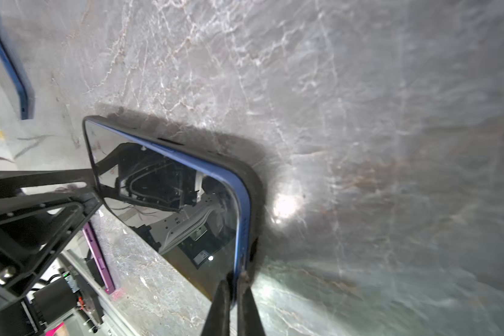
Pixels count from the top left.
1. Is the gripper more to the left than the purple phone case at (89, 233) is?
nope
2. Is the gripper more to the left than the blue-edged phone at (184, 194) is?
nope
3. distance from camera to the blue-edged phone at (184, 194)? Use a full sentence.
The blue-edged phone at (184, 194) appears at a camera distance of 4.2in.
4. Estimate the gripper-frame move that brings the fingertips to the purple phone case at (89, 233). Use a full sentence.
The hand-frame displacement from the fingertips to the purple phone case at (89, 233) is 7.1in left, 3.6in down and 5.6in forward.
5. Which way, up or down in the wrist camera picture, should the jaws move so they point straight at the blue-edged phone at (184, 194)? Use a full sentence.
As shown by the wrist cam, the gripper reaches the blue-edged phone at (184, 194) in aim by moving up.
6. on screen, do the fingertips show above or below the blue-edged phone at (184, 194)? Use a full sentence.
The fingertips appear below the blue-edged phone at (184, 194) in the picture.
